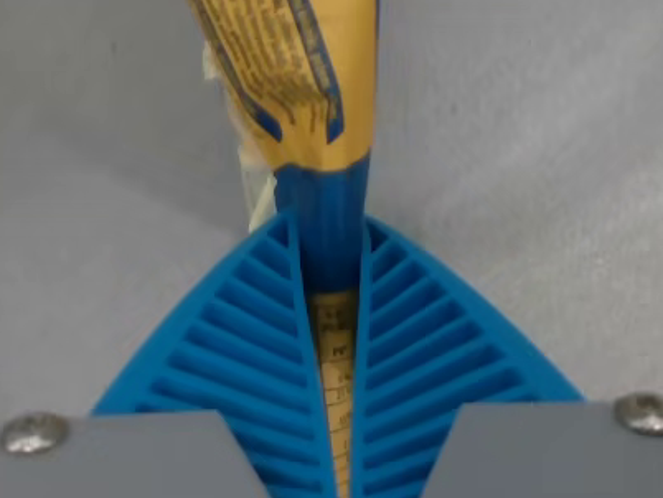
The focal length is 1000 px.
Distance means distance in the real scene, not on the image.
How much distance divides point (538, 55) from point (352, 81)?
0.255ft

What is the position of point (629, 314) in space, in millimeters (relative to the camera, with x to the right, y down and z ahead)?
(67, 15, 226)

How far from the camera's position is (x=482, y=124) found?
0.21 metres

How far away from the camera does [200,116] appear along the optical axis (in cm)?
20.6

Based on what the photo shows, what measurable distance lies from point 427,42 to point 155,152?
6.1 cm

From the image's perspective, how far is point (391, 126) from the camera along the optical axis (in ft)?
0.68

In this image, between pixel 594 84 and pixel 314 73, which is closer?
pixel 314 73

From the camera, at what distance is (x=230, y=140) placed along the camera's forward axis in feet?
0.68

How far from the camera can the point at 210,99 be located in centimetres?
20.5

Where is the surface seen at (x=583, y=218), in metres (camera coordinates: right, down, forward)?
(0.054, -0.007, 0.216)

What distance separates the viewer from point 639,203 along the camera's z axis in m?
0.21

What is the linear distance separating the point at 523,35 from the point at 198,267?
3.32 inches

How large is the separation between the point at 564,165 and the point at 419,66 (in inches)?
1.49

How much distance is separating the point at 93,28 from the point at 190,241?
49 millimetres

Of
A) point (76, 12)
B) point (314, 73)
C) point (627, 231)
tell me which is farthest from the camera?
point (627, 231)

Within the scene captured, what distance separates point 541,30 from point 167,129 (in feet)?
0.26

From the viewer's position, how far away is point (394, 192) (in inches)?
8.39

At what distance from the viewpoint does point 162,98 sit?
20.4cm

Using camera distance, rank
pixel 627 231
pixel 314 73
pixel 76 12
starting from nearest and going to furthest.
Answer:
pixel 314 73
pixel 76 12
pixel 627 231

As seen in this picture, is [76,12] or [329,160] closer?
[329,160]

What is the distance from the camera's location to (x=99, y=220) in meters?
0.21

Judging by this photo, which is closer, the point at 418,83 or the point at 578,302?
the point at 418,83

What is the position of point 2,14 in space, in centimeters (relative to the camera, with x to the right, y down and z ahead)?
(-6.5, -4.6, 19.7)
